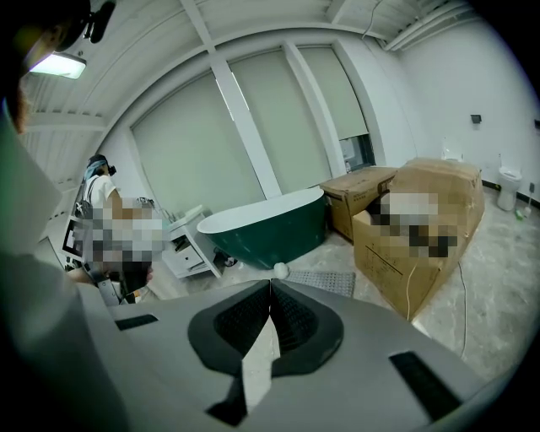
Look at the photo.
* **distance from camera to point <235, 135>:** 1.418 m
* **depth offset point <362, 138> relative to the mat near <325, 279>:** 0.770 m
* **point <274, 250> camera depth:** 1.099 m
